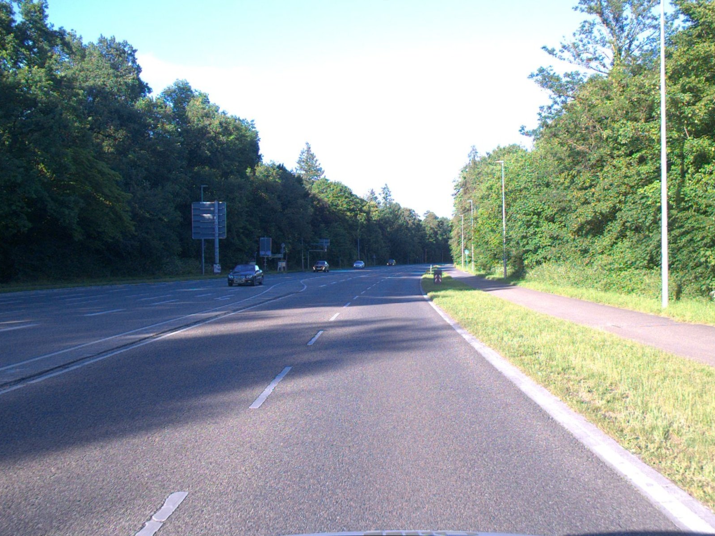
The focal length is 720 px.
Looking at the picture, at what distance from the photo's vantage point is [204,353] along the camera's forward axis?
1256 centimetres

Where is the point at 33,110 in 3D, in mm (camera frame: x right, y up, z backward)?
(-18904, 8750, -42809)

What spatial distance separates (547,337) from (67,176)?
3592 centimetres

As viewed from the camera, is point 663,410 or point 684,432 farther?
point 663,410

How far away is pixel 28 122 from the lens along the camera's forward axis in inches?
1642

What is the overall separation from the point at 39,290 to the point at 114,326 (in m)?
23.3

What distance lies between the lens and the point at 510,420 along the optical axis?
7.27 m

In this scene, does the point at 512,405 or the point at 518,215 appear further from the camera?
the point at 518,215

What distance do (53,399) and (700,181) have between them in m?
20.5

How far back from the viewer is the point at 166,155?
68.1 metres

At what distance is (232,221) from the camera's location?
79598 mm

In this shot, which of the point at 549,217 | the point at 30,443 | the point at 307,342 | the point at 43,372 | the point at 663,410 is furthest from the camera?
the point at 549,217

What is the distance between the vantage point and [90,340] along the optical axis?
573 inches

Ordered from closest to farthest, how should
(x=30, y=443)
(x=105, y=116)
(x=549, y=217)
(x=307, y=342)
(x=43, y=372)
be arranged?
(x=30, y=443) < (x=43, y=372) < (x=307, y=342) < (x=549, y=217) < (x=105, y=116)

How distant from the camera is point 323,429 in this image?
6886 millimetres

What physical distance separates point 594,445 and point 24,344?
11.4m

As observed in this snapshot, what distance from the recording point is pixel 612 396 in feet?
28.1

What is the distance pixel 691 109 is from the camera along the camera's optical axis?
855 inches

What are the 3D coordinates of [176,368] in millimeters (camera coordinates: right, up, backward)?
(-2700, -1429, -10899)

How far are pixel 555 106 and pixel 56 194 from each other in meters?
30.7

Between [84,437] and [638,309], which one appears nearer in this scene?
[84,437]

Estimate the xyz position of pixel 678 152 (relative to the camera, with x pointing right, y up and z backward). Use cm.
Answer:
(1035, 354, -2293)

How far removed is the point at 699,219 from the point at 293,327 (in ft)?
38.7
